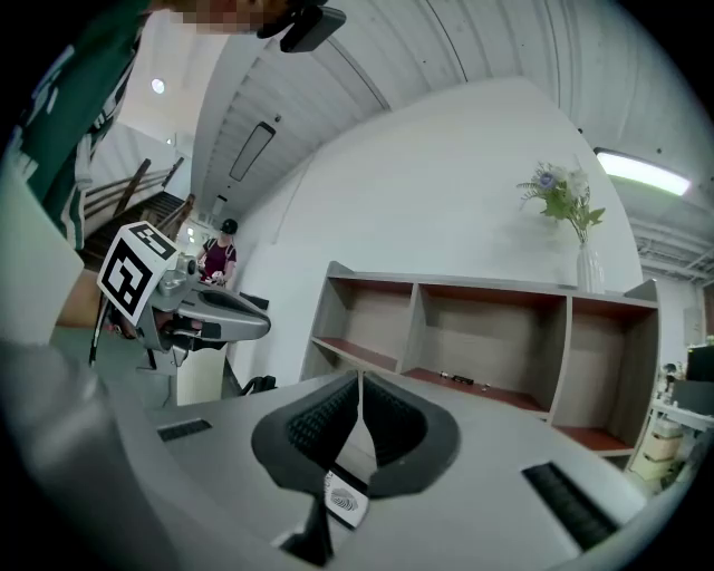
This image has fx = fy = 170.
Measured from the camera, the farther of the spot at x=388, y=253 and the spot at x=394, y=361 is the spot at x=388, y=253.
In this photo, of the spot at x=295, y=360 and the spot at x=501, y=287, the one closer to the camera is the spot at x=501, y=287.
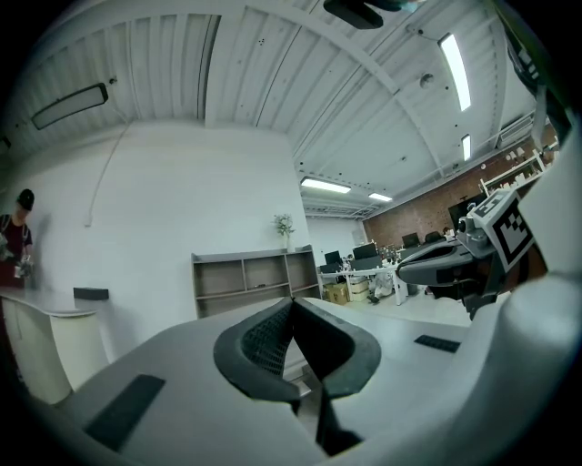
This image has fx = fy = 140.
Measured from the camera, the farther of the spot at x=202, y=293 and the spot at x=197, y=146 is the spot at x=197, y=146.
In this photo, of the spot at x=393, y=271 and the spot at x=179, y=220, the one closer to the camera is the spot at x=179, y=220.
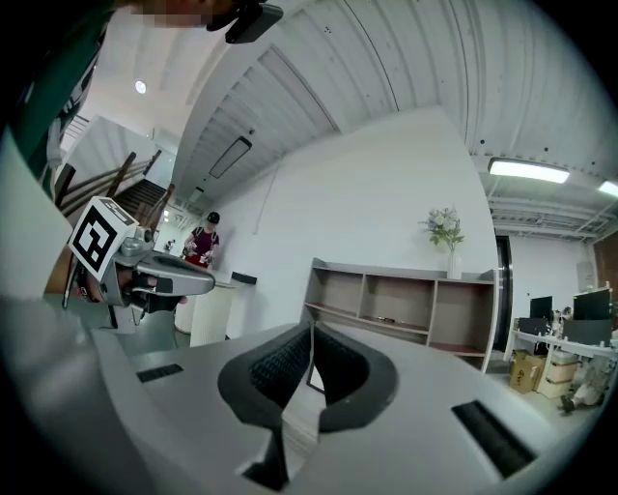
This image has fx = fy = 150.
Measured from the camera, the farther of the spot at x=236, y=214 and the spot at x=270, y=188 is the spot at x=236, y=214.
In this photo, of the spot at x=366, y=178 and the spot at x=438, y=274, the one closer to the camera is the spot at x=438, y=274.
